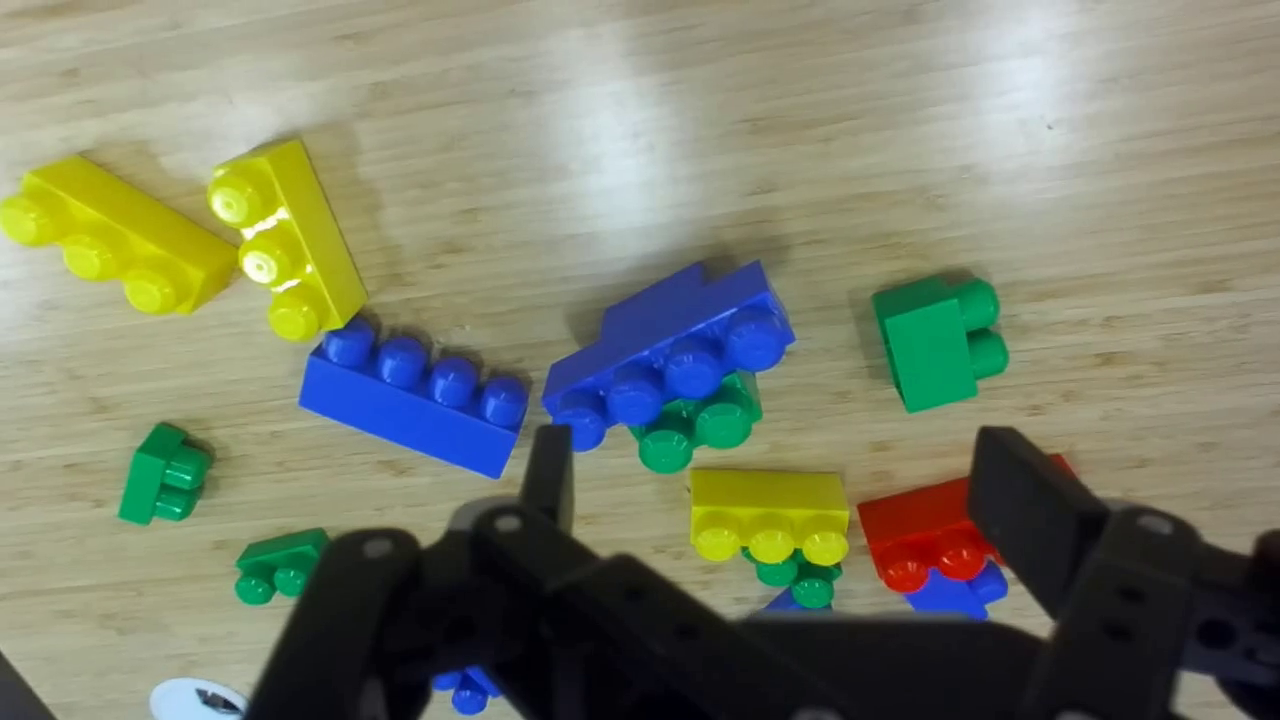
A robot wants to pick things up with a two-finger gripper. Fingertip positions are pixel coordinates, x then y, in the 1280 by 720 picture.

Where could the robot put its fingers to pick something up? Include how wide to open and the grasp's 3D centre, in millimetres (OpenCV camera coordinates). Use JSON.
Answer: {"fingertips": [[234, 242], [345, 219]], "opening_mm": 65, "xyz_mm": [-186, -70, 388]}

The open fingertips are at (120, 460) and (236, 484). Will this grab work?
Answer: Yes

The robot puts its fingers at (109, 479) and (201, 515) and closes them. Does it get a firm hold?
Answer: Yes

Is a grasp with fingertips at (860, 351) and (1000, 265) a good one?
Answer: Yes

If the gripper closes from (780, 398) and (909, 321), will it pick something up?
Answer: No

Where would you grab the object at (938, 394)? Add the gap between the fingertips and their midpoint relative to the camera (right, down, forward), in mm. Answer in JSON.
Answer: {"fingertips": [[865, 352], [1008, 308]], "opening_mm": 79, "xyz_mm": [166, -19, 414]}

